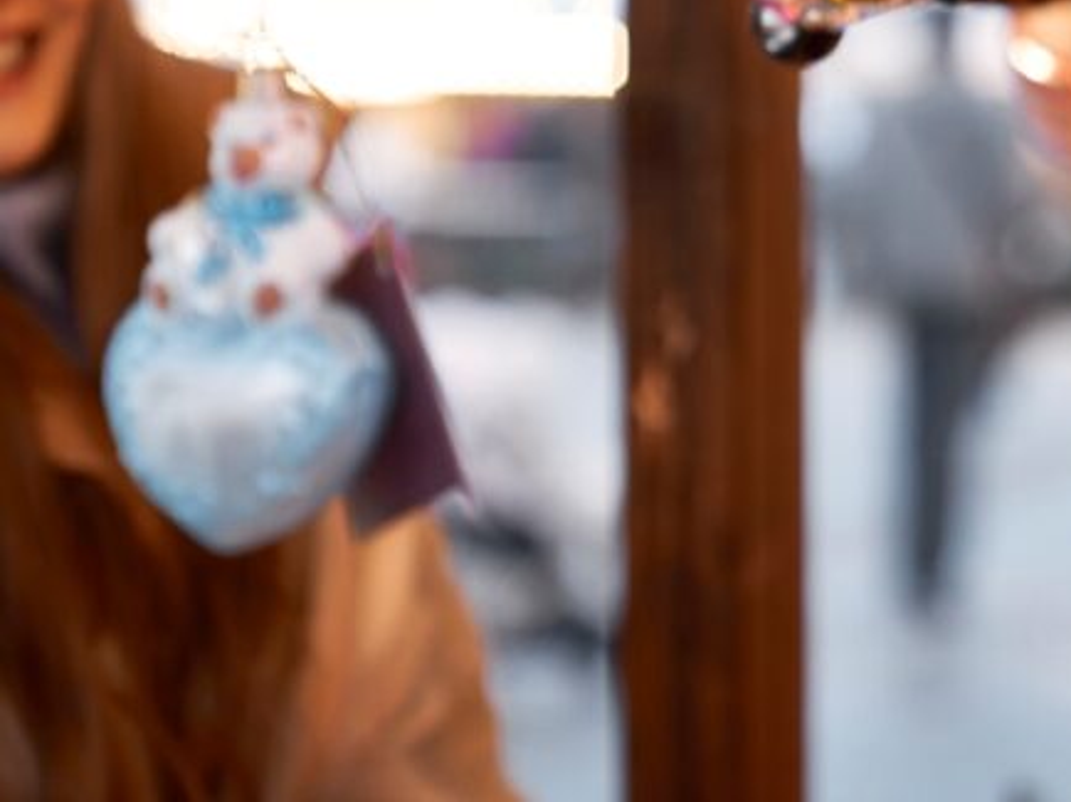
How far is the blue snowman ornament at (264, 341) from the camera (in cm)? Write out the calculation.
Edge pixels: (240, 76), (346, 488)
Real size ≈ 12.5 cm
Size in pixels = √((346 − 240)² + (488 − 76)²) = 425 px
Focal length ≈ 3740 px
Depth = focal length × real size / size in pixels = 3740 × 12.5 / 425 = 110.0 cm
